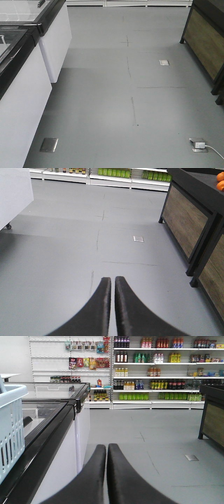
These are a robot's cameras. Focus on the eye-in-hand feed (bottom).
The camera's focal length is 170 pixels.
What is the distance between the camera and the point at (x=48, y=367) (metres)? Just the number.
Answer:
4.255
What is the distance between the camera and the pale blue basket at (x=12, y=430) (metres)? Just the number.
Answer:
0.326
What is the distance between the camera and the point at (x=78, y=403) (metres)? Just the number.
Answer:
0.986
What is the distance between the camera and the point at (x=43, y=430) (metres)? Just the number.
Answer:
0.544
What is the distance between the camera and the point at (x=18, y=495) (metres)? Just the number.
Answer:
0.306
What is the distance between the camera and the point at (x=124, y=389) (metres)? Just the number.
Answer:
4.036
